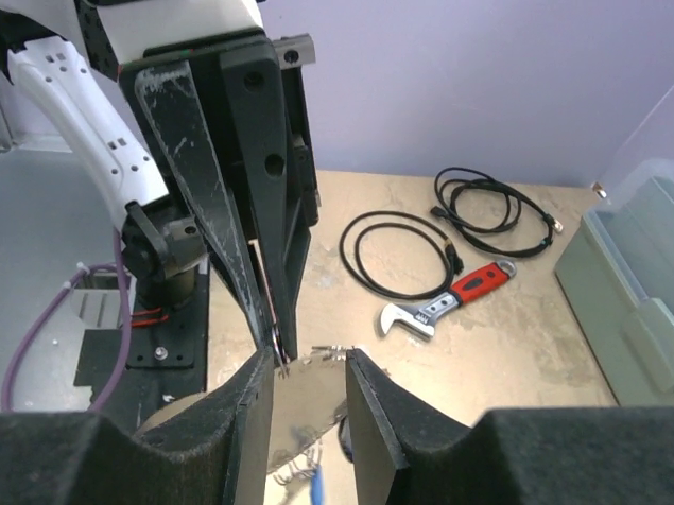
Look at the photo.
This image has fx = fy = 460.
1. What's the spatial distance between the surface at (175, 281) and the surface at (35, 253)? Report lengths in centimetres.
20.0 centimetres
2. How far back from the lens is the surface at (98, 326)? Report lengths in centimetres.
49.5 centimetres
3. Estimate how far from the lens the surface at (175, 281) is. Report lengths in centimetres.
49.3 centimetres
4. depth from camera for the surface at (144, 231)
Report lengths in centimetres.
41.7 centimetres
5. Which lies at the greater depth: the surface at (140, 292) or the surface at (583, 34)?
the surface at (583, 34)
6. How far is the surface at (140, 292) located from the surface at (144, 231)? Report lengths in centimetres.
12.5 centimetres
